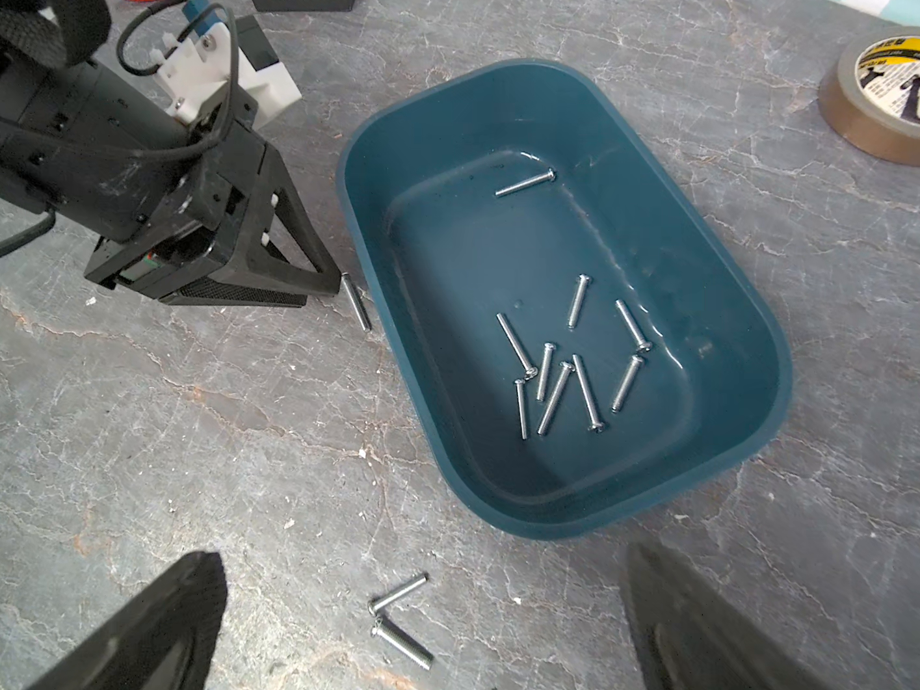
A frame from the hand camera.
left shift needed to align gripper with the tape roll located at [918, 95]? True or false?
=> false
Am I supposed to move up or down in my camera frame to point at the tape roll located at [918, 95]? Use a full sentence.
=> To point straight at the tape roll located at [918, 95], the robot's hand shifts in its camera picture up.
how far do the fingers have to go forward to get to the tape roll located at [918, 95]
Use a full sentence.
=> Only counting the approach direction, the tape roll located at [918, 95] is forward of the fingertip plane by 0.272 metres.
